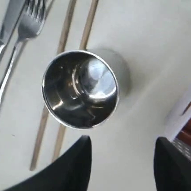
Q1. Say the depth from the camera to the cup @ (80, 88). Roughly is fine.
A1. 26 cm

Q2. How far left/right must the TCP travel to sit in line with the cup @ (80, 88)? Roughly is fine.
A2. 4 cm to the left

